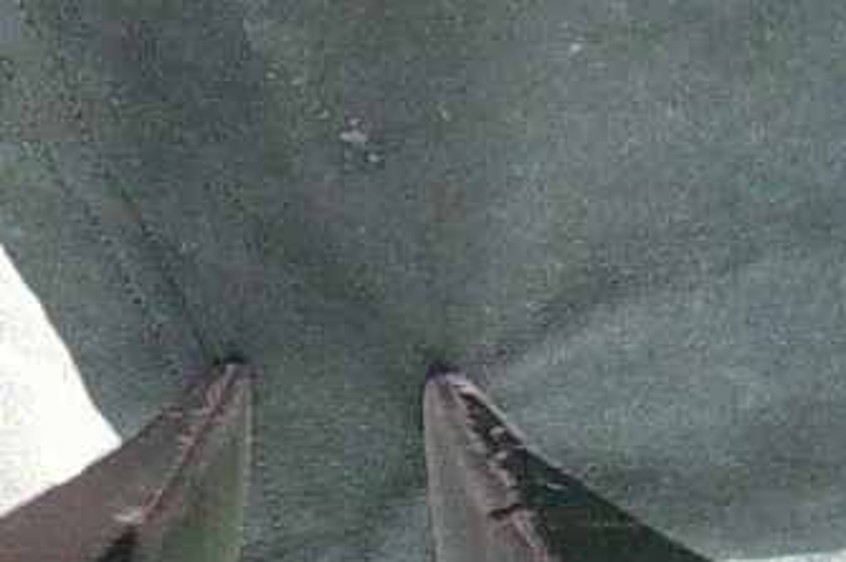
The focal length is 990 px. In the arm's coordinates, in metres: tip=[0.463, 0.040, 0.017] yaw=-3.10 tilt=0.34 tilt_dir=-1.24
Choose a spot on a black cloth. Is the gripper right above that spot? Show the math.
Black cloth: pixel (629, 41)
Going straight down, the gripper lands at: (340, 376)
Gap right in the picture: about 0.036 m
Gap up in the picture: about 0.057 m
Picture right, in the arm's axes = (cos(yaw), sin(yaw)) = (cos(-3.10), sin(-3.10)) = (-0.999, -0.042)
Picture up, in the arm's axes = (-sin(yaw), cos(yaw)) = (0.042, -0.999)
Move = gap right * picture right + gap up * picture up = 0.036 * (-0.999, -0.042) + 0.057 * (0.042, -0.999) = (-0.034, -0.058) m
New position = tip + move = (0.463, 0.040) + (-0.034, -0.058) = (0.429, -0.018) m
Distance to move = sqrt((-0.034)^2 + (-0.058)^2) = 0.067 m
Lined up (within 0.02 m)? 0.067 >= 0.02, so no
